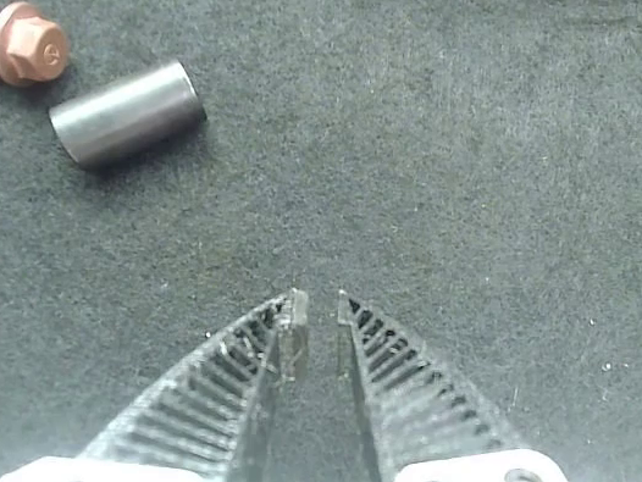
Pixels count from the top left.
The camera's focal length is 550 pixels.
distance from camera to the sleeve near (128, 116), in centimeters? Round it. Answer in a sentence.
Measured from the camera, the sleeve near (128, 116) is 15 cm away.
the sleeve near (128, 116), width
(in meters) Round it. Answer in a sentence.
The breadth of the sleeve near (128, 116) is about 0.02 m.
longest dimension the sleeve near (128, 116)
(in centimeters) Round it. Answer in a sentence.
The longest side of the sleeve near (128, 116) is approximately 4 cm.
